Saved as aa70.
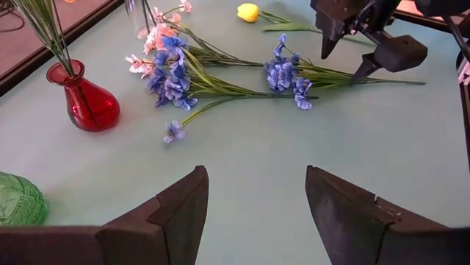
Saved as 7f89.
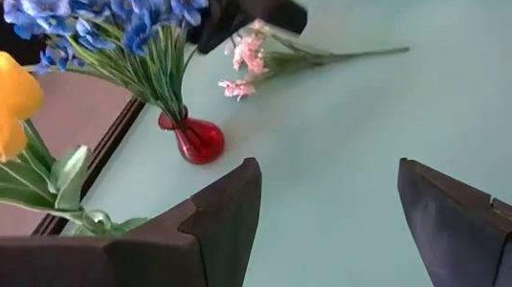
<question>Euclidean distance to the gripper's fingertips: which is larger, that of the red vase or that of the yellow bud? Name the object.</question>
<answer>The red vase</answer>
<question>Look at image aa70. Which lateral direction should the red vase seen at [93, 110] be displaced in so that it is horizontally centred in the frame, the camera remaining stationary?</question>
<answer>Right</answer>
